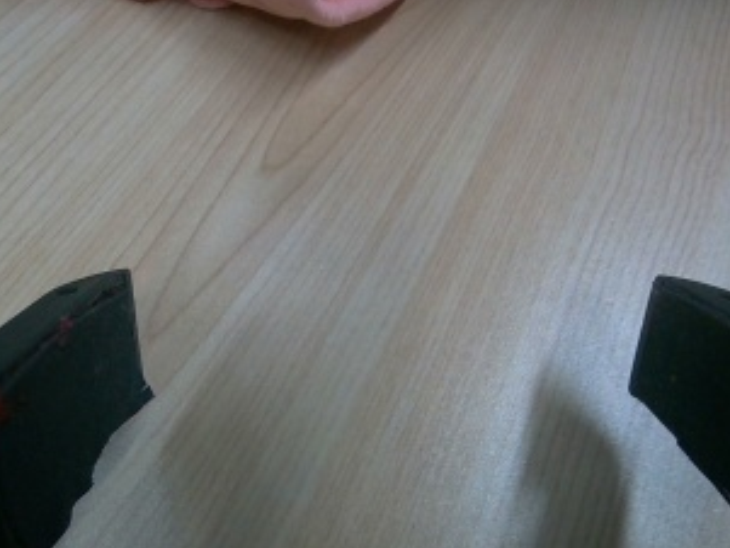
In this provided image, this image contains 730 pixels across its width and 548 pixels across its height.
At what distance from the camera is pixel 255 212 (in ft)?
0.41

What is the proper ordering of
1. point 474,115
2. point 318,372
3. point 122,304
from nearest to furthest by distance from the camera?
point 122,304, point 318,372, point 474,115

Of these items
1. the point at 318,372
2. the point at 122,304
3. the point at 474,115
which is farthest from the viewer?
the point at 474,115

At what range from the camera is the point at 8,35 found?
0.511 feet

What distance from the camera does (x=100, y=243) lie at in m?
0.12

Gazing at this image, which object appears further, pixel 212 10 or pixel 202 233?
pixel 212 10

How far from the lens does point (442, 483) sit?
9.8cm

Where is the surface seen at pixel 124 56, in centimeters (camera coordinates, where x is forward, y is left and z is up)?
(15.1, 7.1, 6.4)

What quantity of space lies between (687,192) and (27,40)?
0.19m

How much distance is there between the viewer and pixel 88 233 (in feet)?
0.40

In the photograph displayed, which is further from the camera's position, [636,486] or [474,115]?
[474,115]

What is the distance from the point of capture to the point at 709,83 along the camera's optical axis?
149 millimetres

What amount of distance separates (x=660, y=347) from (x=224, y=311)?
0.269 feet

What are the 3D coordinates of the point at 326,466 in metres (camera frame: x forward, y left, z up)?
(0.098, 0.007, -0.036)

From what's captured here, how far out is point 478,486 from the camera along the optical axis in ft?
0.32

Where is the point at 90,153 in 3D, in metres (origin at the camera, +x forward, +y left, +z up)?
(0.134, 0.072, 0.032)

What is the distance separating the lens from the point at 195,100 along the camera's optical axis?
5.63 inches

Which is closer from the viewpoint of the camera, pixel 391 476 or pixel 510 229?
pixel 391 476

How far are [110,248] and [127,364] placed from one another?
48 mm

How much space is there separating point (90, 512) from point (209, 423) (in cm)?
2.6

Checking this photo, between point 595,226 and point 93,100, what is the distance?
0.14m

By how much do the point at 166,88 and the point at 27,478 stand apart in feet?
0.38

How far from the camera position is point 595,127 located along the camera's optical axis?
141 millimetres
